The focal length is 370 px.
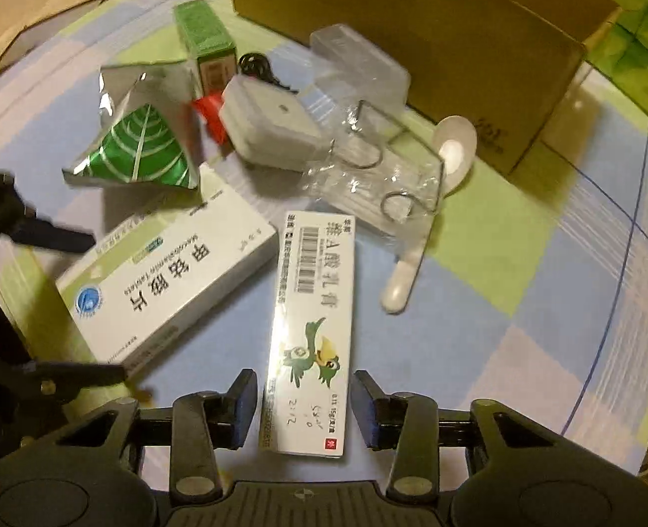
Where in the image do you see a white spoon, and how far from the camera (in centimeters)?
(449,150), 24.9 centimeters

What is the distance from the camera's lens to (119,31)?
0.34 m

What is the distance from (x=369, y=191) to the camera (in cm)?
22.7

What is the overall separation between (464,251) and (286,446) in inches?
6.24

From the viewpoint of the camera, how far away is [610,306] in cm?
21.9

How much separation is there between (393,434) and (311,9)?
1.039 ft

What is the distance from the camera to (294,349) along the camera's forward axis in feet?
0.57

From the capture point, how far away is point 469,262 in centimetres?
22.6

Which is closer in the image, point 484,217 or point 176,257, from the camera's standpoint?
point 176,257

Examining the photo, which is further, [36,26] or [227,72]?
[36,26]

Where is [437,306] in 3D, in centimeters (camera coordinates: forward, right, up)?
(21.2, 6.7, -2.5)

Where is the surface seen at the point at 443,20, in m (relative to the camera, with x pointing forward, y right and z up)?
(0.195, 0.079, 0.158)

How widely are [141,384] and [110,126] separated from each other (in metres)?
0.16

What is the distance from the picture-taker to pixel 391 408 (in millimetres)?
97

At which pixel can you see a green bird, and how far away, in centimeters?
[311,328], 17.6 centimeters

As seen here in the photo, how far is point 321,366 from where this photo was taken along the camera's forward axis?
17.0cm

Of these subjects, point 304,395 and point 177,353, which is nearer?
point 304,395

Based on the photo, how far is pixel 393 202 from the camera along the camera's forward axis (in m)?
0.22

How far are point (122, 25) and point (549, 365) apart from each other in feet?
1.80
